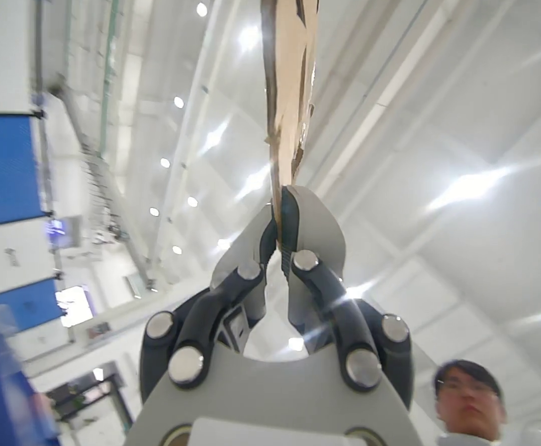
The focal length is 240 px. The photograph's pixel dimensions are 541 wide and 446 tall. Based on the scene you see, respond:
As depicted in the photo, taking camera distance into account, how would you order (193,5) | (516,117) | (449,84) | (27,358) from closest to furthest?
(516,117)
(449,84)
(193,5)
(27,358)

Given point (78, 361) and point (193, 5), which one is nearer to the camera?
point (193, 5)

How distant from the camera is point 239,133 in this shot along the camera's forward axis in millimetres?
4914

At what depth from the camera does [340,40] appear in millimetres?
4002

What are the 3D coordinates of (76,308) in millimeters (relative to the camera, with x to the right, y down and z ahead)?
(-4040, 1802, 4979)

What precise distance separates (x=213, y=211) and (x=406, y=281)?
4.27m

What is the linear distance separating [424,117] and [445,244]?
211.9 centimetres

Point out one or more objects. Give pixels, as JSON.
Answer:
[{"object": "carton", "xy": [289, 70]}]

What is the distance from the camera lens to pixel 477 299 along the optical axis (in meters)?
3.84

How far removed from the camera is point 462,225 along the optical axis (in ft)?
12.25

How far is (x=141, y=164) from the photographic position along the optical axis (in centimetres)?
595.7

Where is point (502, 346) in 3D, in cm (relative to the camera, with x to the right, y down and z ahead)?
(374.5, 200.3, 377.9)

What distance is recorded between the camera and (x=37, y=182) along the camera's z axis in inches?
107.54

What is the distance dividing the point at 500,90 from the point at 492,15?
3.793ft

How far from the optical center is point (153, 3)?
4.20m

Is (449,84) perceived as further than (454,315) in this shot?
No

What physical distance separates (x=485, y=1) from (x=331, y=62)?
2439 mm

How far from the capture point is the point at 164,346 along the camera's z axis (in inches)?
2.69
